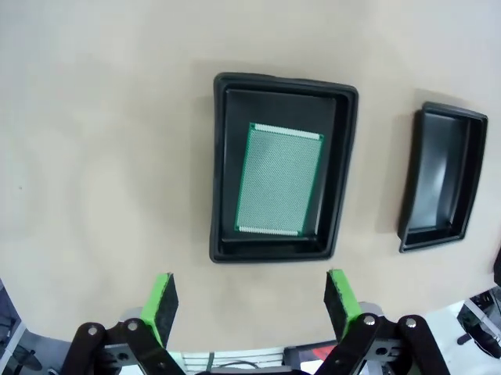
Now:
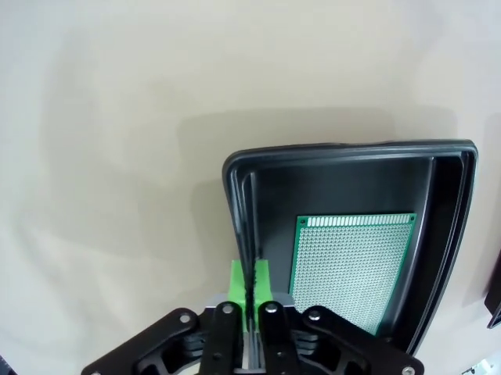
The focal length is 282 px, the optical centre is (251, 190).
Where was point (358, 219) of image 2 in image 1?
[286, 130]
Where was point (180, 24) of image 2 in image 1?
[202, 15]
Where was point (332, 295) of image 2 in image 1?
[270, 183]
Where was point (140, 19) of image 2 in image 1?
[182, 9]
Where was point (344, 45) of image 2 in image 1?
[283, 35]
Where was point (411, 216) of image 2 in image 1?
[320, 135]
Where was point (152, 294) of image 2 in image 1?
[155, 169]
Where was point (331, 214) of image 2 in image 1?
[270, 124]
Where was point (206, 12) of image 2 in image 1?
[215, 12]
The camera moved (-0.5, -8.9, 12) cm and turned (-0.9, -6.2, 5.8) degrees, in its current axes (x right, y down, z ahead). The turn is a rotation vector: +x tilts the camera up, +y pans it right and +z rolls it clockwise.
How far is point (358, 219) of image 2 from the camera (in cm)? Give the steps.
Match in image 1: (286, 130)
Lens distortion: too large to triangulate
Estimated depth ≈ 16.0 cm
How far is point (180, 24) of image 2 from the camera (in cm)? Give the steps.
Match in image 1: (202, 15)
Lens distortion: too large to triangulate
Estimated depth ≈ 11.9 cm
